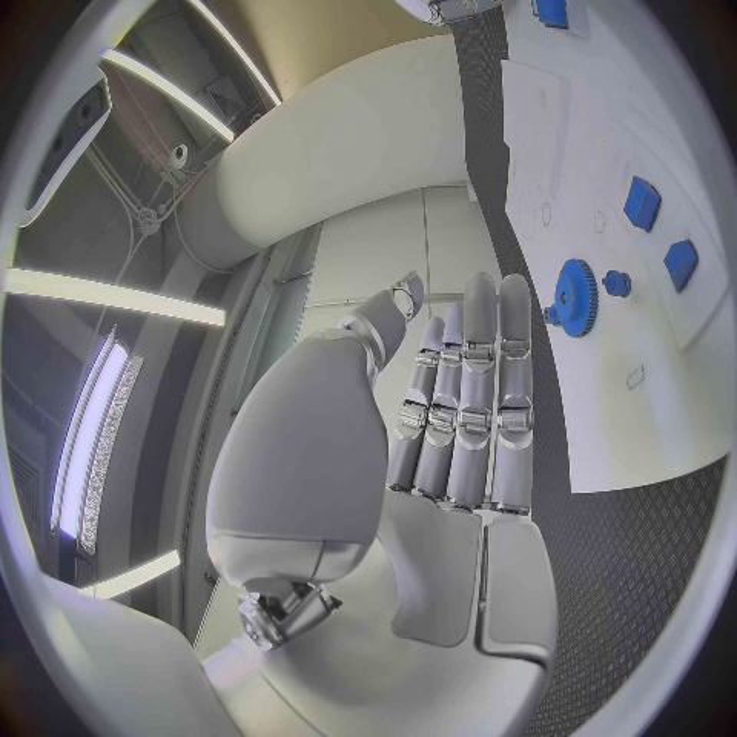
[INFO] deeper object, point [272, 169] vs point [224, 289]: point [224, 289]
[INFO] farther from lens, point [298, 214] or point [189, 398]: point [189, 398]
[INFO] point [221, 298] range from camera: 1.71 meters
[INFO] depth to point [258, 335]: 1.82 meters
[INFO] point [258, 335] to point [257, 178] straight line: 1.12 meters
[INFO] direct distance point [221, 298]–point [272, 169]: 1.19 meters
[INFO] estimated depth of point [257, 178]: 1.04 meters
